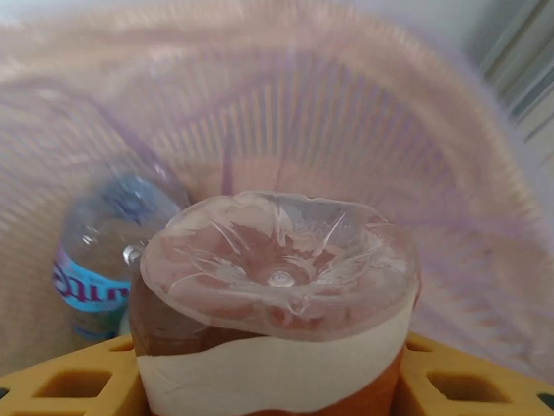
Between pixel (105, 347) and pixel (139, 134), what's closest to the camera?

Pixel (105, 347).

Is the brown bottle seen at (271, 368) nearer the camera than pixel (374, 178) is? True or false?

True.

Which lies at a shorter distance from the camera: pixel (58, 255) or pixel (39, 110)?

Pixel (39, 110).

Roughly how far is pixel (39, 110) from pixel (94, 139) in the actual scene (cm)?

2.7 cm.

